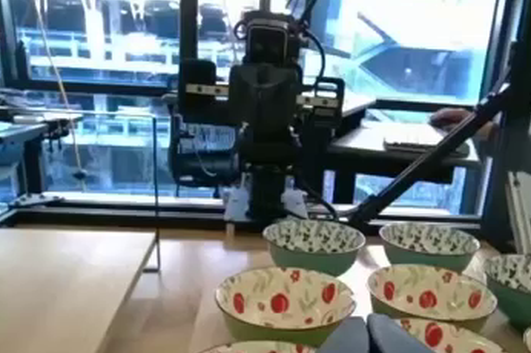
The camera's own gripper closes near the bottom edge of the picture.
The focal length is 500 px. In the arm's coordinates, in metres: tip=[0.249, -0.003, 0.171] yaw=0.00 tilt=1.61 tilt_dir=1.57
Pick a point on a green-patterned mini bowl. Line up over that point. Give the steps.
Green-patterned mini bowl: pixel (416, 290)
Going straight down, the gripper lands: below the image
Error right in the image ≈ 0.113 m
Error up in the image ≈ 0.375 m
Image right, in the arm's axes = (cos(yaw), sin(yaw)) = (cos(0.00), sin(0.00)) = (1.000, 0.000)
Image up, in the arm's axes = (-sin(yaw), cos(yaw)) = (0.000, 1.000)
Move = error right × image right + error up × image up = 0.113 × (1.000, 0.000) + 0.375 × (0.000, 1.000) = (0.113, 0.375) m
New position = tip + move = (0.249, -0.003) + (0.113, 0.375) = (0.362, 0.372) m
Length of the move = √(0.113² + 0.375²) = 0.392 m
Lined up before moving (within 0.02 m)? 0.392 ≥ 0.02, so no
